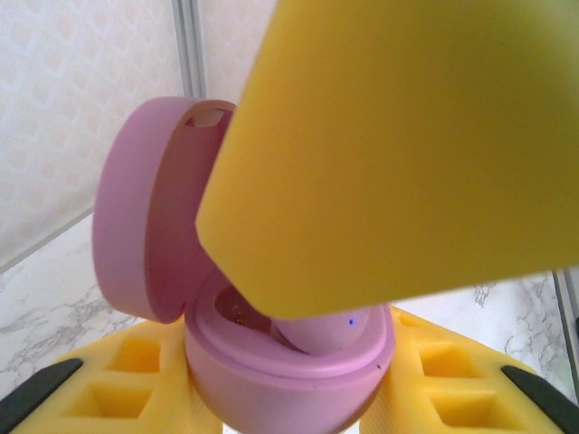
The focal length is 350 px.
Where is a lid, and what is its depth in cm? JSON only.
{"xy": [164, 133], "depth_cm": 4.6}
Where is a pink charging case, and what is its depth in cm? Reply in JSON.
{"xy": [266, 388], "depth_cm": 4.9}
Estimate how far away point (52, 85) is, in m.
0.490
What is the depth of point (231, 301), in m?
0.067
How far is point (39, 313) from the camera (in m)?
0.428
